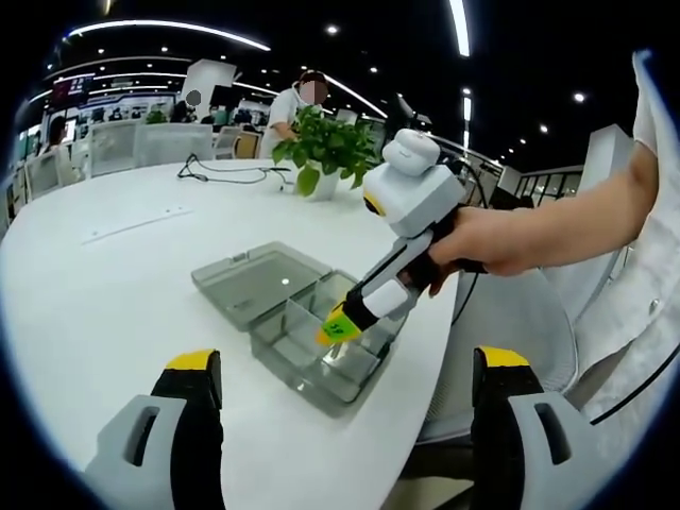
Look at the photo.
Q1. Which has more distance from the camera: the spot at 301,129 or the spot at 308,393? Use a full sentence.
A1. Between the spot at 308,393 and the spot at 301,129, the one lying at greater depth is the spot at 301,129.

Q2. What is the depth value of the spot at 351,167? [millimeters] Use a full sentence.
A2. Looking through the camera, the spot at 351,167 is about 657 millimetres away.

Q3. Is the spot at 172,220 more than 800 millimetres from where the picture was taken?
A3. nope

